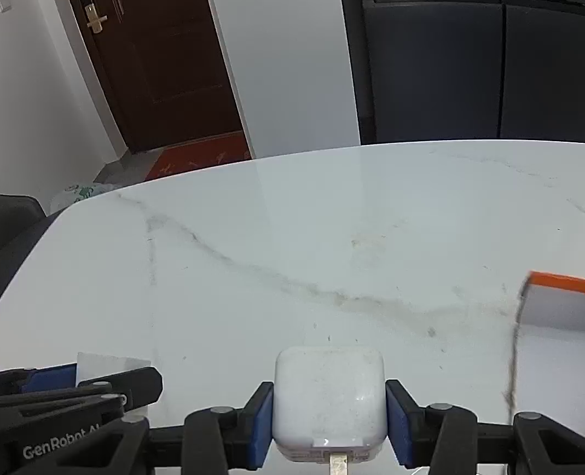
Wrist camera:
what depth is the spot at pixel (314, 404) at
I need it in cm. Leave out the unit.
=> 11.9
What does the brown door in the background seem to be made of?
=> Dark brown wood
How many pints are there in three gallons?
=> There are 24 pints in three gallons.
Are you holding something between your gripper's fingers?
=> Yes, a white object with rounded corners is held between the fingers.
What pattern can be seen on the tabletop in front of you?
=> It has faint grey-beige veins running across it, like marble.
